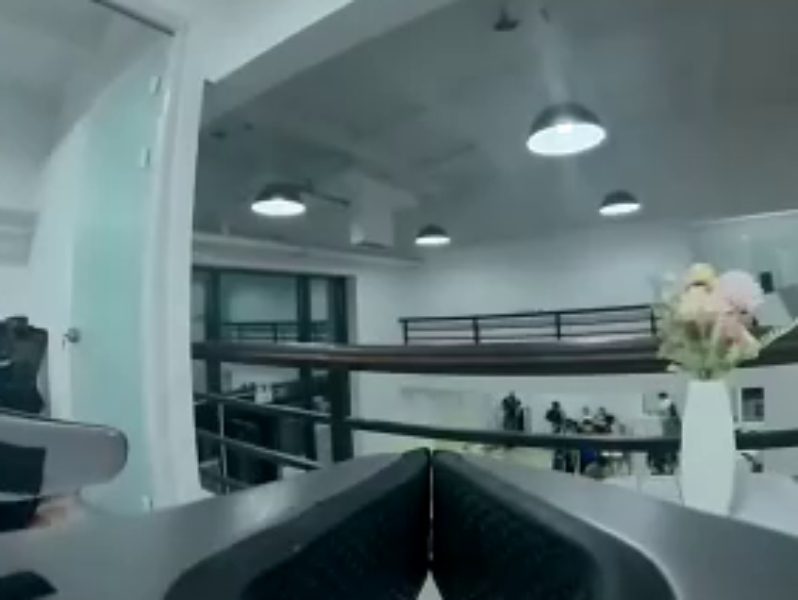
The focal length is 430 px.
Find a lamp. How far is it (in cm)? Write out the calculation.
Pixel: (564, 128)
Edges: (530, 128), (604, 128)
Size in the image = 604 - 530 = 74 px
True size ~ 46.0 cm
Distance = focal length * true size / size in the image = 430 * 46.0 / 74 = 267.3 cm
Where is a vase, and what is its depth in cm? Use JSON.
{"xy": [708, 437], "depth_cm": 47.3}
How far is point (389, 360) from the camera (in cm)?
117.7
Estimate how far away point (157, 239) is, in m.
1.47
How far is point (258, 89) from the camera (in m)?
1.82
